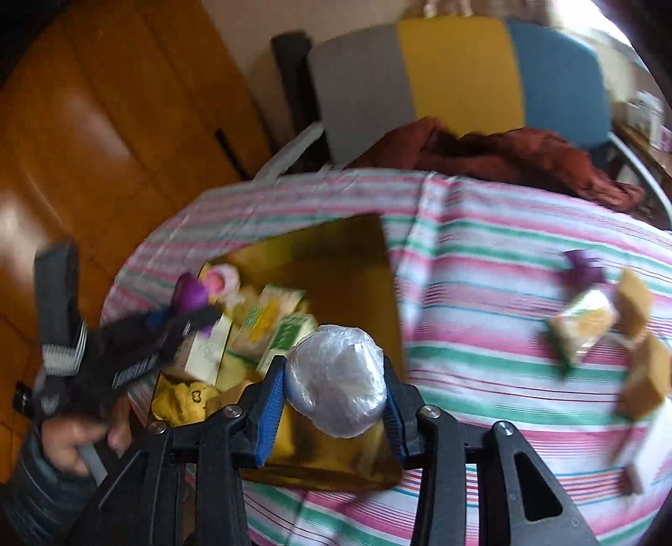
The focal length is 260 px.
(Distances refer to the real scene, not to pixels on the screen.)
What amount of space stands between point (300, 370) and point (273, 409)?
0.024 m

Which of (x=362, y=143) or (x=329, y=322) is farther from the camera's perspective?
(x=362, y=143)

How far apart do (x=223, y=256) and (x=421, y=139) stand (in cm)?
46.1

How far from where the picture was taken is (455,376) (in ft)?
0.654

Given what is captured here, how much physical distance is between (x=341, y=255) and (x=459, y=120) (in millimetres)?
730

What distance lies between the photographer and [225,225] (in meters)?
0.529

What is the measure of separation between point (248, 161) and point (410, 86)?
0.882 metres

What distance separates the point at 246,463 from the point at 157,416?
9.10 inches

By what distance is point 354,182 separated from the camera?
0.446 meters

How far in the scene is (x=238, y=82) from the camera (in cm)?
95.9

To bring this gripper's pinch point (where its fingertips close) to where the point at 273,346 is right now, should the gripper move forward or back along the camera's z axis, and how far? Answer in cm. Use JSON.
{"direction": "forward", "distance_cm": 11.5}

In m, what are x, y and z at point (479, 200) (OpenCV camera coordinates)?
(0.220, -0.136, 0.317)

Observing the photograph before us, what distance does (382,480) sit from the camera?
166 millimetres

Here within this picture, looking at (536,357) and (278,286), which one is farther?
(278,286)

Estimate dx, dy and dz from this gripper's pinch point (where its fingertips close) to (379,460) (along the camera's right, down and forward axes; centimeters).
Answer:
(4.0, 10.3, 5.0)

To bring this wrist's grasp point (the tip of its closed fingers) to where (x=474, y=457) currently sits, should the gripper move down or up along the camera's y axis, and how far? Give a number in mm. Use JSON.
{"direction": "down", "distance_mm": 17}

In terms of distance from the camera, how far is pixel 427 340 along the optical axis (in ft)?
0.765

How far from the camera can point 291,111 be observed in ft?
3.025

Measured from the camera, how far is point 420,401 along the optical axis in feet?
0.282

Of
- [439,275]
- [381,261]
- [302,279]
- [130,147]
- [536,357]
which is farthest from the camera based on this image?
[130,147]

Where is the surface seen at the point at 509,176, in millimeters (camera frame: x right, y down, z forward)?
(337, -219, 363)

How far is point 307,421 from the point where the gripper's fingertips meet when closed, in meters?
0.128

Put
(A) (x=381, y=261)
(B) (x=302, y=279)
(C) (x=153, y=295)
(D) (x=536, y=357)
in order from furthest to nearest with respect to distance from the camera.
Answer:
(C) (x=153, y=295) → (B) (x=302, y=279) → (A) (x=381, y=261) → (D) (x=536, y=357)

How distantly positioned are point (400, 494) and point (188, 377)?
0.800 ft

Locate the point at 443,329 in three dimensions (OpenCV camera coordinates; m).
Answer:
(0.109, 0.036, 0.230)

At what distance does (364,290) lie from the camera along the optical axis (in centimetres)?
29.0
